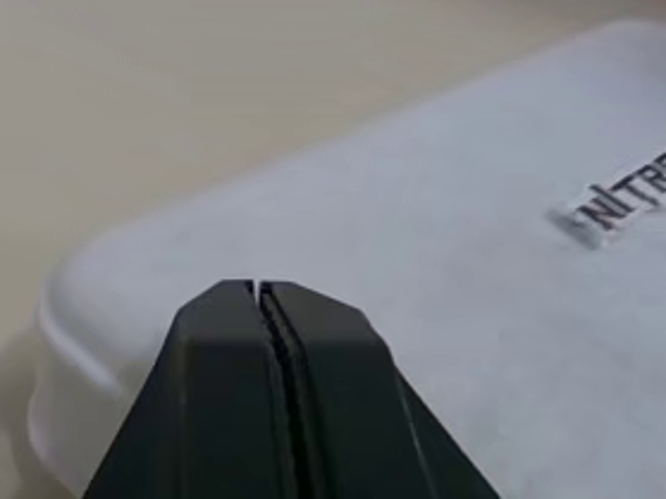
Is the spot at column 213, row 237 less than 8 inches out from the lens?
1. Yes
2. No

1.

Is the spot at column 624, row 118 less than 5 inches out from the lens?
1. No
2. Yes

1.

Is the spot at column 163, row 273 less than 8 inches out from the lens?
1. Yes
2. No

1.

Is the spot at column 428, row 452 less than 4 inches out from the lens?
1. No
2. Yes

2.

